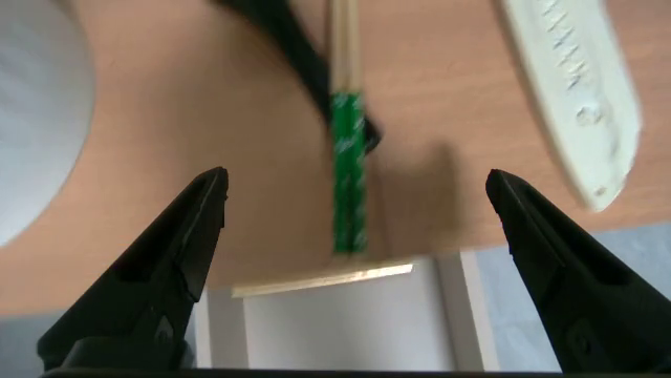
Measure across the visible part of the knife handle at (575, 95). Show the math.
Actual span ~ 5.5 cm
Edges: (536, 110), (630, 76)
Span in the image = sqrt((630 - 536)**2 + (110 - 76)**2) = 100 px
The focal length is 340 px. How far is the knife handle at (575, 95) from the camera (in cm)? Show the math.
Distance = focal length * actual span / span in the image = 340 * 5.5 / 100 = 18.7 cm
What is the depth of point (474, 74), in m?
0.196
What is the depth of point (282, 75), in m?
0.205
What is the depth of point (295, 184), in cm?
18.9
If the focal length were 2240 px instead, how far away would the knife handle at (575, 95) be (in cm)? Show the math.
Distance = focal length * actual span / span in the image = 2240 * 5.5 / 100 = 123.2 cm
